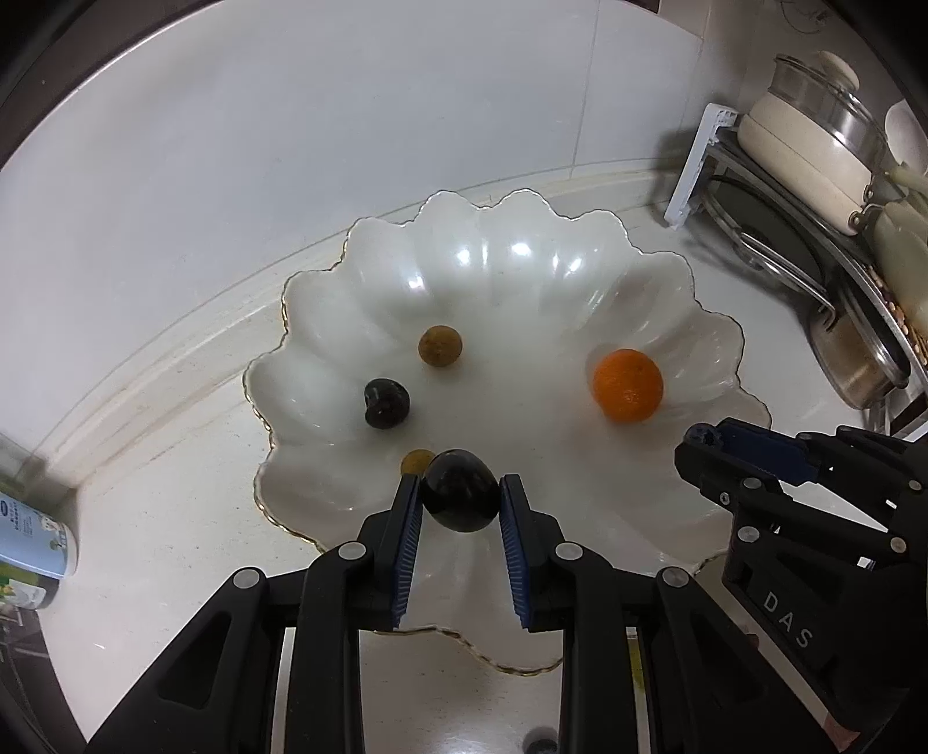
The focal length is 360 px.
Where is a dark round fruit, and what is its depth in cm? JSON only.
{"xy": [459, 490], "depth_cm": 11.0}
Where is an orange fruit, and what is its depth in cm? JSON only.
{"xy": [626, 378], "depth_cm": 19.3}
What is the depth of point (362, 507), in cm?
17.1
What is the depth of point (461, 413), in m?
0.22
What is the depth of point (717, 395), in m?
0.18
